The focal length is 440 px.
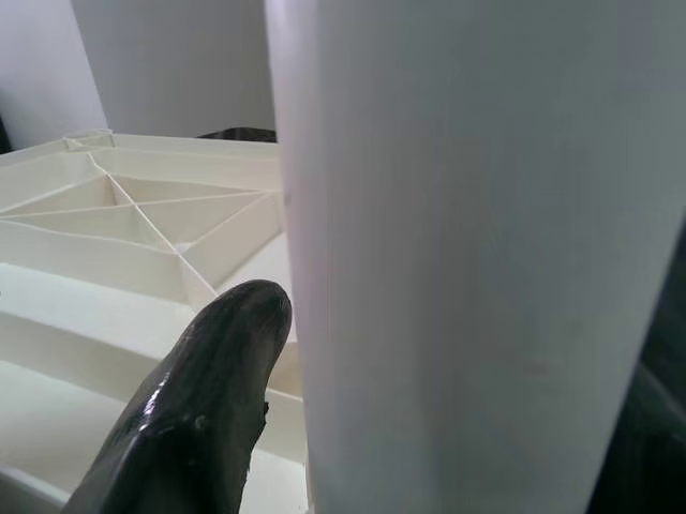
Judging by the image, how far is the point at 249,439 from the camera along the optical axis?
0.070 m

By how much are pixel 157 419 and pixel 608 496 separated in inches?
2.50

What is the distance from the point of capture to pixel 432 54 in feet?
0.154

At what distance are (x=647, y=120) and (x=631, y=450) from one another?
4.4cm

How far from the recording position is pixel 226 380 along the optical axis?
64mm

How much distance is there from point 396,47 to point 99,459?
0.064m

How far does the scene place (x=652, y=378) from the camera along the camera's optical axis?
0.061 m

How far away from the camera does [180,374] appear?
0.062 m

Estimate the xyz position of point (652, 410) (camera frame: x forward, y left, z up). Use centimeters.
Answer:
(5.9, -4.2, -2.2)

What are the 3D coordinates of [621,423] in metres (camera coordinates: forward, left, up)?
(0.061, -0.039, -0.024)

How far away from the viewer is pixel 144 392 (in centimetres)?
6.3

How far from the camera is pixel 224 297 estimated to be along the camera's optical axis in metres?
0.081

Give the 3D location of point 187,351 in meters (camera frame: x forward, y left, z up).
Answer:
(0.066, 0.024, -0.015)

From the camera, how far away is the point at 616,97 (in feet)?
0.160

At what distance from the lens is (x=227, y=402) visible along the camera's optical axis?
0.063 m
